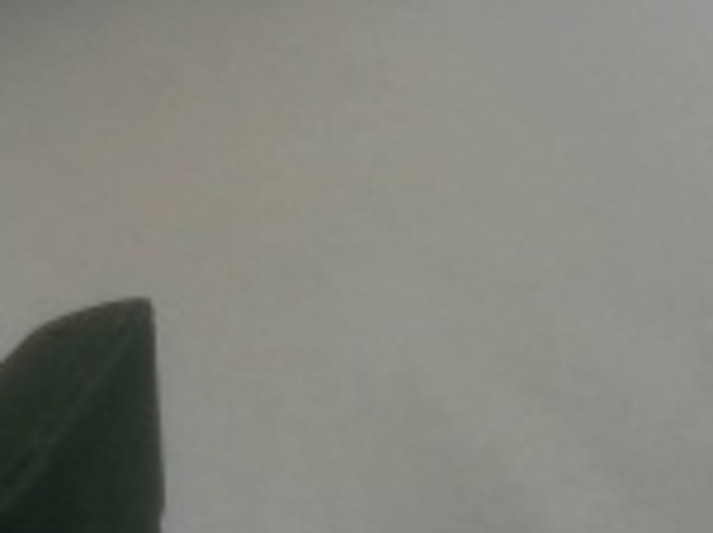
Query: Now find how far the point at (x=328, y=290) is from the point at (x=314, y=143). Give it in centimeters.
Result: The distance is about 4.5 cm.
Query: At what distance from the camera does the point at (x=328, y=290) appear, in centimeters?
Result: Around 21.3 cm.
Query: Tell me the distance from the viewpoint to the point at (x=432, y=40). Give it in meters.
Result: I'd estimate 0.264 m.
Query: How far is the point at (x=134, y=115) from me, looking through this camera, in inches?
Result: Maybe 10.2 in.
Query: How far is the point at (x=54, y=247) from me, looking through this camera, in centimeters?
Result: About 23.1 cm from the camera.
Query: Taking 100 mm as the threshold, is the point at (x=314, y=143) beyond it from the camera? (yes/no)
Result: yes
